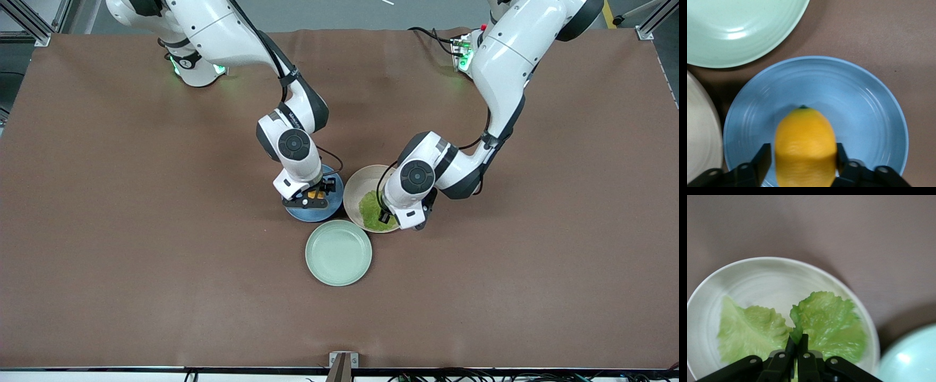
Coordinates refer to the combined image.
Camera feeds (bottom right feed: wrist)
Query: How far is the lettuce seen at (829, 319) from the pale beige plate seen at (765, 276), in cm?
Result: around 8.4 centimeters
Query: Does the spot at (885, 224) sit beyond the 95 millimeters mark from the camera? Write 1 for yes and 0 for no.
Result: 1
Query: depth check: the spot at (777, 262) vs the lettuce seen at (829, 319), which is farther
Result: the lettuce seen at (829, 319)
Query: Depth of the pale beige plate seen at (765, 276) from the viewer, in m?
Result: around 0.181 meters
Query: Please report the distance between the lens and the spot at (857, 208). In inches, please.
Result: around 6.5 inches
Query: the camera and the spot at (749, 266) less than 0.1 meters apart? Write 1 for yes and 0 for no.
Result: 0
